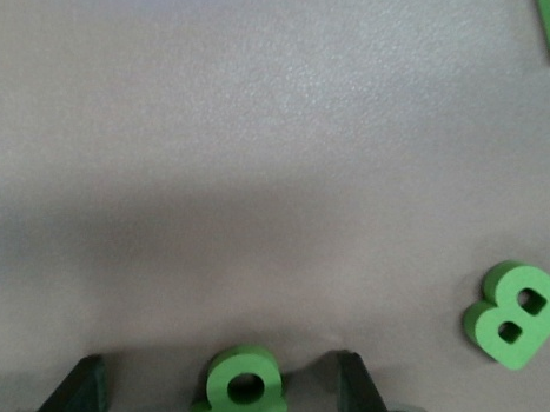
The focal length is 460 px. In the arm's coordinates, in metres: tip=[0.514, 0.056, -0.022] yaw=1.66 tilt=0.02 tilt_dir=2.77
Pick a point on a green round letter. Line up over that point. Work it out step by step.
Green round letter: at (239, 389)
Where the gripper would land: (221, 367)
Error right in the picture ≈ 0.006 m
Error up in the picture ≈ 0.000 m
Picture right, in the arm's axes = (cos(yaw), sin(yaw)) = (cos(1.66), sin(1.66)) = (-0.089, 0.996)
Picture up, in the arm's axes = (-sin(yaw), cos(yaw)) = (-0.996, -0.089)
Move = error right * picture right + error up * picture up = 0.006 * (-0.089, 0.996) + 0.000 * (-0.996, -0.089) = (-0.001, 0.006) m
Goal = tip + move = (0.514, 0.056) + (-0.001, 0.006) = (0.513, 0.062) m
Distance to move = sqrt((-0.001)^2 + 0.006^2) = 0.006 m
Lined up before the move (within 0.02 m)? 0.006 < 0.02, so yes
